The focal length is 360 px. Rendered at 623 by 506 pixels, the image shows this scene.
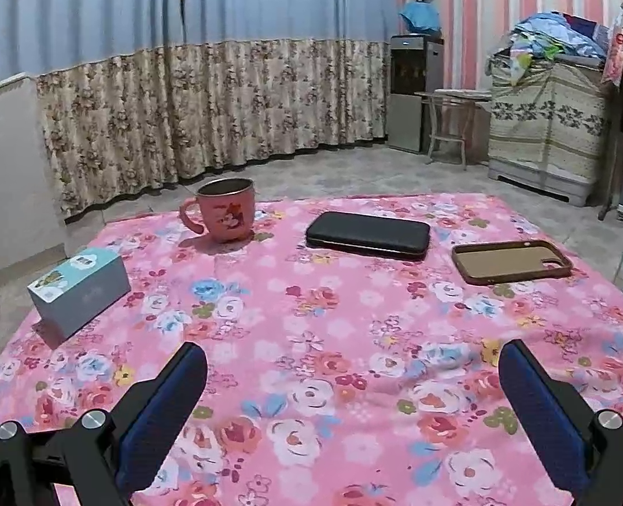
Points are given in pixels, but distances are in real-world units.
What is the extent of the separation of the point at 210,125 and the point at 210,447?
2.45 metres

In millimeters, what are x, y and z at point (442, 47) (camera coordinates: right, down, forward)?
(1078, -1763, 2537)

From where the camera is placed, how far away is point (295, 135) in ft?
9.06

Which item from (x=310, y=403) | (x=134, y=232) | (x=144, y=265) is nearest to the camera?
(x=310, y=403)

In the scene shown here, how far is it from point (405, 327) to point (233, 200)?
262mm

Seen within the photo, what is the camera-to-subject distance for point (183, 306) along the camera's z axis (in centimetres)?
35.1

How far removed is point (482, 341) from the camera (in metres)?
0.26

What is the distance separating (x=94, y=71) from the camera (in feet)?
5.56

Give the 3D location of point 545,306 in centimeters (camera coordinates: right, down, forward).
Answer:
(23.1, 5.6, 29.9)

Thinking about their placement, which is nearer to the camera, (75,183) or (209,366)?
(209,366)

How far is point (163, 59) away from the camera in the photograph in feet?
6.25

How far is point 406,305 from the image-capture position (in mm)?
333

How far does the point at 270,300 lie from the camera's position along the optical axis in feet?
1.16

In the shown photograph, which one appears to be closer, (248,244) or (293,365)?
(293,365)

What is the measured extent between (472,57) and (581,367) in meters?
2.95

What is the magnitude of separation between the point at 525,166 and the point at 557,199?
30.6 centimetres

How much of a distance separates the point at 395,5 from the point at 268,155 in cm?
185.7

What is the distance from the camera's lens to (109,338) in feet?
1.01

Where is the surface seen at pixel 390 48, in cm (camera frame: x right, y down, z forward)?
(64.2, -177.5, 268.4)

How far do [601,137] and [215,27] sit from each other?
2586mm

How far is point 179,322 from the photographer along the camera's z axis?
328mm

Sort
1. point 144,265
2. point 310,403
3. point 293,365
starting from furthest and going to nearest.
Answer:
1. point 144,265
2. point 293,365
3. point 310,403

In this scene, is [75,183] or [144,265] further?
[75,183]
